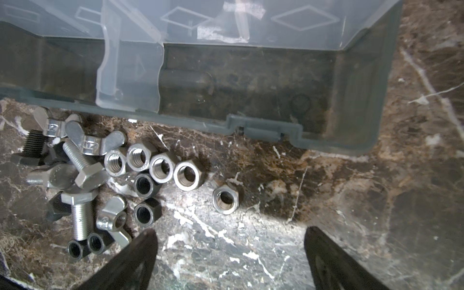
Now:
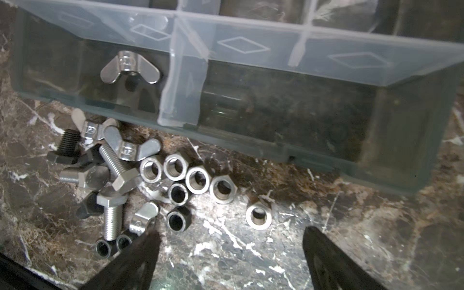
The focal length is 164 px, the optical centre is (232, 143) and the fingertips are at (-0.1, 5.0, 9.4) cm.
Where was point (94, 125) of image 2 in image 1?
[57, 122]
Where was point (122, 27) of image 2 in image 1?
[66, 14]
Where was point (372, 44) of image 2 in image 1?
out of view
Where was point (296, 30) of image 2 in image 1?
out of view
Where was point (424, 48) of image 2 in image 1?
out of view
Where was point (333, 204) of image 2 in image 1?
[302, 181]
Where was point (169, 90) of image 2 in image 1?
[105, 68]
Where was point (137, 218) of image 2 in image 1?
[104, 214]
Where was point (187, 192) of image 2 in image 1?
[152, 182]
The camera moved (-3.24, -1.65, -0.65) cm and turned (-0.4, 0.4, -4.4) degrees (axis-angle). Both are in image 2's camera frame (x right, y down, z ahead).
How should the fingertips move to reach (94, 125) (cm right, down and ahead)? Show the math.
Same point in image 1: (57, 122)
Lens distortion: small
With the camera's turn undone = (57, 122) rotated by (0.4, -0.4, 4.4) degrees = (57, 107)
Disparity in x = 57 - 94 = -37 px
Pixels from centre = 57 - 232 = -175 px
Depth = (focal length * move right - pixels from centre * move ahead) / disparity = (164 * (-3.24) - (-175) * (-0.65)) / (-37) = (-531.36 - 113.75) / (-37) = -645.11 / (-37) = 17.4 cm
Right of the camera = (x - centre x) * depth / focal length = (94 - 232) * 17.4 / 164 = -14.6 cm
Down from the camera = (y - centre y) * depth / focal length = (125 - 143) * 17.4 / 164 = -1.9 cm
Offset = (right, down, depth) - fingertips = (-14.6, -1.9, 17.4) - (-0.1, 5.0, 9.4) = (-14.5, -6.9, 8.0) cm
Between the fingers? no
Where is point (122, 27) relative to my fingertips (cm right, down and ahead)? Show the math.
Same point in image 1: (66, 14)
Lens distortion: small
With the camera's turn undone = (66, 14) rotated by (0.4, -0.4, 4.4) degrees = (73, -1)
Disparity in x = 73 - 122 = -49 px
Pixels from centre = 73 - 232 = -159 px
Depth = (focal length * move right - pixels from centre * move ahead) / disparity = (164 * (-3.24) - (-159) * (-0.65)) / (-49) = (-531.36 - 103.35) / (-49) = -634.71 / (-49) = 13.0 cm
Right of the camera: about -8.8 cm
Down from the camera: about -8.7 cm
Offset = (right, down, depth) - fingertips = (-8.8, -8.7, 13.0) - (-0.1, 5.0, 9.4) = (-8.7, -13.7, 3.6) cm
Between the fingers? no
